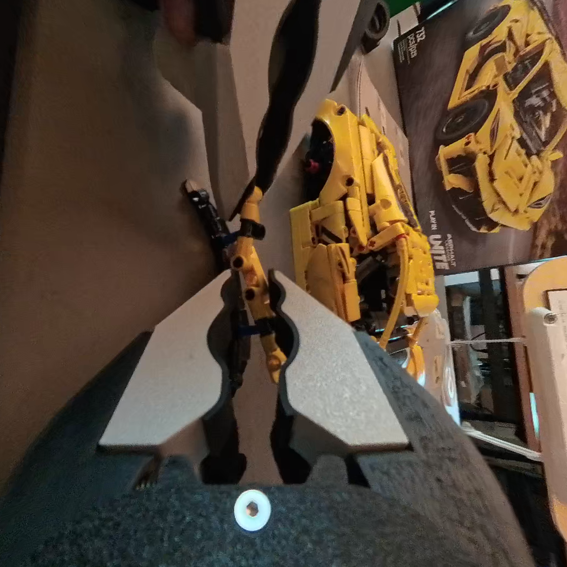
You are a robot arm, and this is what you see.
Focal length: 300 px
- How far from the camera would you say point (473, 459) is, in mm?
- 62 millimeters.
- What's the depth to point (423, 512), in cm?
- 5 centimeters.
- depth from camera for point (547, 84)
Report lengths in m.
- 0.43 meters.
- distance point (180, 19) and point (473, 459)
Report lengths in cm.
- 15 centimeters.
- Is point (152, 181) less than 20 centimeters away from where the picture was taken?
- Yes.
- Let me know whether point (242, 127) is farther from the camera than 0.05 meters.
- Yes.
